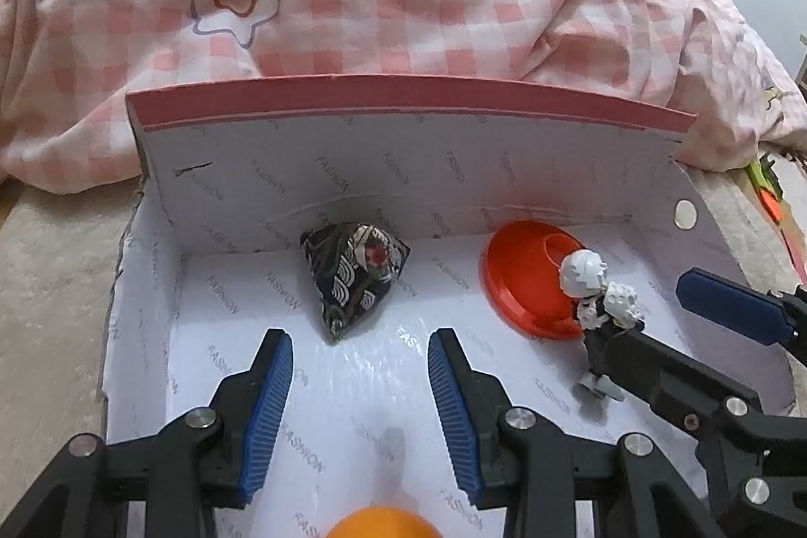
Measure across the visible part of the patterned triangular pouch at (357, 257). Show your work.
Physical size ≈ 3.8 cm
Edges: (347, 221), (373, 310)
Size in pixels = √((373 − 347)² + (310 − 221)²) = 93 px
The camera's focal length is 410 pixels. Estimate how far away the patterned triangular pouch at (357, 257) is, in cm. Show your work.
Distance from the camera = focal length × physical size ÷ size in pixels = 410 × 3.8 ÷ 93 = 16.8 cm
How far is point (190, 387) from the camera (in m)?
0.15
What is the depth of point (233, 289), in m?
0.18
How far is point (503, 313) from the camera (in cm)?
18.3
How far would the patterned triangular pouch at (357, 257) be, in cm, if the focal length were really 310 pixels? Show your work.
Distance from the camera = focal length × physical size ÷ size in pixels = 310 × 3.8 ÷ 93 = 12.7 cm
